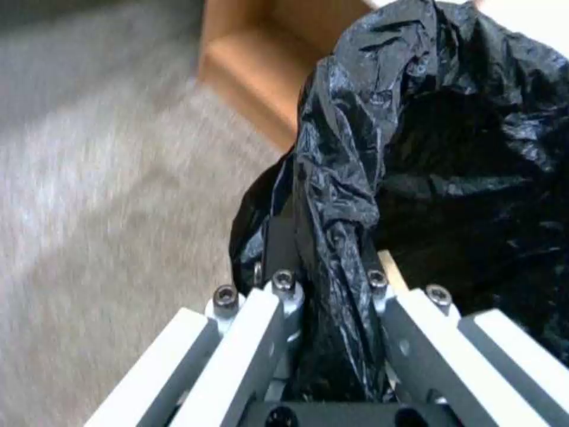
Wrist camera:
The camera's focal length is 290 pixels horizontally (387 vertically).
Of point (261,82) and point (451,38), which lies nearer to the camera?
Point (451,38).

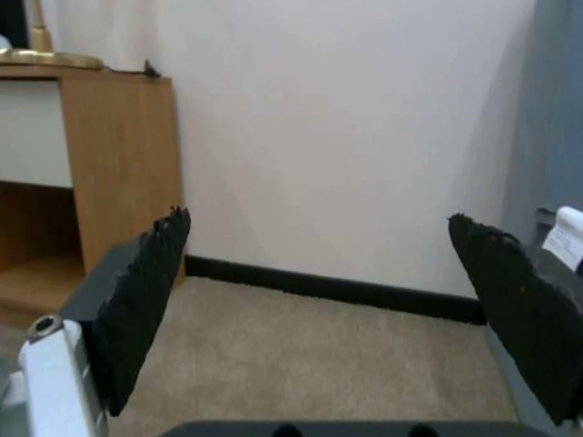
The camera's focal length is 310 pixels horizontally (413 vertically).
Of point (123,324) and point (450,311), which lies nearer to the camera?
Point (123,324).

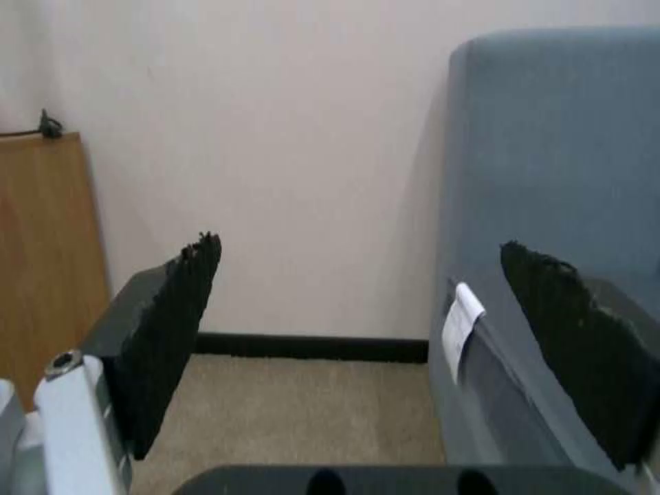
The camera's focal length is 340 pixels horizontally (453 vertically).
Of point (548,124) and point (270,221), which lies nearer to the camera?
Point (548,124).

